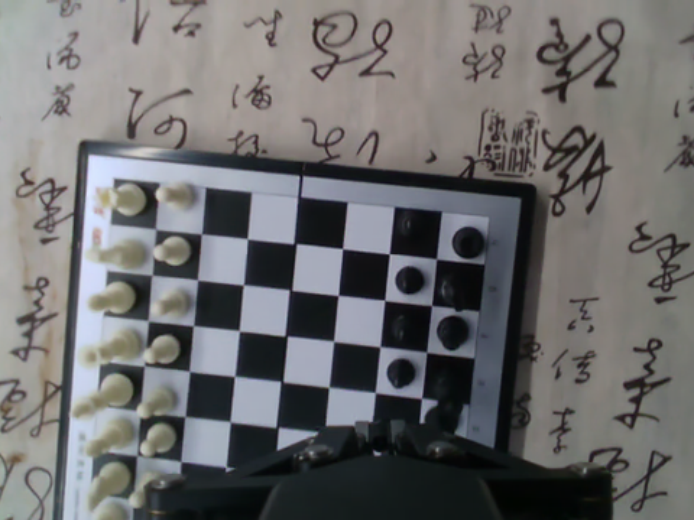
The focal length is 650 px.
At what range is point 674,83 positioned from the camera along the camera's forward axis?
29.8cm

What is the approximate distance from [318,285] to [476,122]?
11.0cm

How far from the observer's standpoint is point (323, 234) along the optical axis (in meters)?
0.32

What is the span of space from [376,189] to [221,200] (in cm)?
7.5

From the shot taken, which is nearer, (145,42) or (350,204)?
(350,204)

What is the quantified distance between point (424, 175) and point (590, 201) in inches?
3.20

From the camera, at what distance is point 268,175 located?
0.32 m

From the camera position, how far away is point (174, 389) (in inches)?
13.00

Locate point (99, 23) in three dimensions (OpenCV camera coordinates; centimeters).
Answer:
(-12.3, -11.8, 33.5)

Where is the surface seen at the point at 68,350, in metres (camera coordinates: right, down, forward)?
(-0.138, 0.045, 0.338)

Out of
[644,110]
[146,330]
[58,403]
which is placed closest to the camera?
[644,110]

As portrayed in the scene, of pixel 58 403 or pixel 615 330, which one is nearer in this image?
pixel 615 330

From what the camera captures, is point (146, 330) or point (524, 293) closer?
point (524, 293)

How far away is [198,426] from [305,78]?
0.18 meters

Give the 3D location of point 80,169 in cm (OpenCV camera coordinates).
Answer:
(-12.9, -4.4, 32.8)

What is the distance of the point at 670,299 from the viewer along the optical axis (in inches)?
12.02

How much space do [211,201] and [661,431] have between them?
24.5 cm

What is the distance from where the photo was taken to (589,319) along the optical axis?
311 millimetres

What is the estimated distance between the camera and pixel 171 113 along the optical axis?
33.3 centimetres

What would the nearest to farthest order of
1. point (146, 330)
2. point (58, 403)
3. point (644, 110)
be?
point (644, 110)
point (146, 330)
point (58, 403)

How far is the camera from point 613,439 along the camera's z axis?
1.028 feet

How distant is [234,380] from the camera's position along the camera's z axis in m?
0.33

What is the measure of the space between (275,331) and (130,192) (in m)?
0.09
